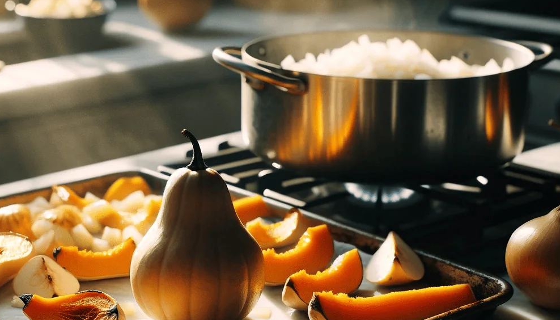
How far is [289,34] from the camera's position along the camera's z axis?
135 cm

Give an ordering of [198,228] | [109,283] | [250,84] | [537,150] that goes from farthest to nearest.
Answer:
[537,150] → [250,84] → [109,283] → [198,228]

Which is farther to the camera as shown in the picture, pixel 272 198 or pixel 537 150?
pixel 537 150

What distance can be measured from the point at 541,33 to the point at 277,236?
63.9 inches

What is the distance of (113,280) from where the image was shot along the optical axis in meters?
1.03

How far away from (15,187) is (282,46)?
406 mm

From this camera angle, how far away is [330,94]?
1.13 m

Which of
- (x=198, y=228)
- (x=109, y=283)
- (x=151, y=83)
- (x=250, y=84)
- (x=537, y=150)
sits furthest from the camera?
(x=151, y=83)

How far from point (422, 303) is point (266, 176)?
462 mm

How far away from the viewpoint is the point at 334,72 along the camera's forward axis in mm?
1239

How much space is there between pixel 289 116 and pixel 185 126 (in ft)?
4.21

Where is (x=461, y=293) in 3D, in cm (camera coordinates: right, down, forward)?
(16, 12, 92)

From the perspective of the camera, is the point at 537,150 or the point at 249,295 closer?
the point at 249,295

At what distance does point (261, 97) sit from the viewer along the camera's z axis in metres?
1.20

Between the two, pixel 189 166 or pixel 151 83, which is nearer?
pixel 189 166

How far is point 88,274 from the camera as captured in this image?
3.32 feet

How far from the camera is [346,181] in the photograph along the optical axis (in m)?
1.17

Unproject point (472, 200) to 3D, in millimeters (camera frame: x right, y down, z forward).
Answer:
(245, 52, 1309)

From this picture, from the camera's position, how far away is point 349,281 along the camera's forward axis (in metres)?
0.97

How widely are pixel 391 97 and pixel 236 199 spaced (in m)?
0.23

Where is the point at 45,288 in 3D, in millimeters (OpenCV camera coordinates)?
(-226, 124, 948)

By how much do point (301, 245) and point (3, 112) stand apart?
3.96ft

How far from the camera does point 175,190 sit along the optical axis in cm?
88
